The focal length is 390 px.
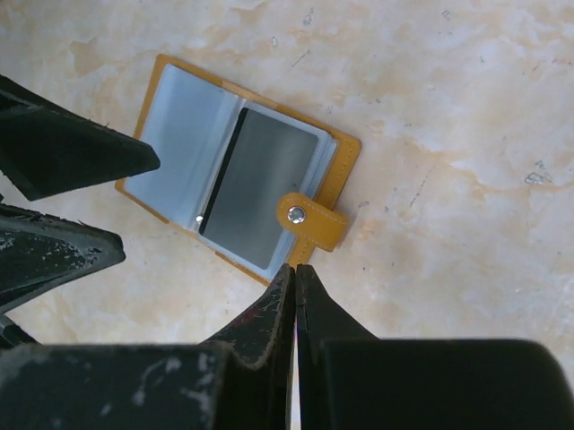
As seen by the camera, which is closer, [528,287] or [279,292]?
[279,292]

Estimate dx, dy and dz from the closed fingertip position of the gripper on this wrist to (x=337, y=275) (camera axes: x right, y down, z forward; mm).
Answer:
(25, 14, 78)

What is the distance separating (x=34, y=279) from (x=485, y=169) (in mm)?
206

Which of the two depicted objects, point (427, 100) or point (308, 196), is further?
point (308, 196)

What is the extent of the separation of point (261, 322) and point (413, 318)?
0.475 ft

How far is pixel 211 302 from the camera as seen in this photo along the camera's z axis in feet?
0.873

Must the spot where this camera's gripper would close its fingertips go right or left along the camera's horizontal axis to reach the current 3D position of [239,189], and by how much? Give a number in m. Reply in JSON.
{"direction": "left", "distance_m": 0.034}

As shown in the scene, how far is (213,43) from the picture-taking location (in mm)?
260

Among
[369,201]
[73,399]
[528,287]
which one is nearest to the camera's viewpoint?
[73,399]

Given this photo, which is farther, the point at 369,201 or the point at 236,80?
the point at 236,80

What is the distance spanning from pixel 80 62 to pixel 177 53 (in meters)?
0.097

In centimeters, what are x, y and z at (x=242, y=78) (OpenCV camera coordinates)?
(-2.8, -8.8, 25.1)

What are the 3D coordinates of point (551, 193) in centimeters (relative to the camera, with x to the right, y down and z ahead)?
(12.7, -1.1, 17.9)

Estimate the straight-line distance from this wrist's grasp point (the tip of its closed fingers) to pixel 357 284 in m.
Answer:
0.083

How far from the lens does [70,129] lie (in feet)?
0.630

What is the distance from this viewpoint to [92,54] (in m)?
0.308

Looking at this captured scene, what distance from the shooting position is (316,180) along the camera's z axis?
0.222m

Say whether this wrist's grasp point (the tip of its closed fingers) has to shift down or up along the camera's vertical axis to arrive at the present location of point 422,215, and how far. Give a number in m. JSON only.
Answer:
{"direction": "up", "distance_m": 0.021}

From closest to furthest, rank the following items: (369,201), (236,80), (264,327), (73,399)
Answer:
(73,399)
(264,327)
(369,201)
(236,80)

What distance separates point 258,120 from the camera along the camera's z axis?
233 mm

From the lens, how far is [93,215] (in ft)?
1.025

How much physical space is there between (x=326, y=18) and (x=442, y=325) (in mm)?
186

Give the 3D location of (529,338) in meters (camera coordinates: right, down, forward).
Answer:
(0.120, 0.061, 0.184)

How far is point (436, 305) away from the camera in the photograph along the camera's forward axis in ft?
0.665

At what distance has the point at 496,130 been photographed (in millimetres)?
188

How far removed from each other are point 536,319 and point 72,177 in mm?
247

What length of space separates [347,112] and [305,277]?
12.8 cm
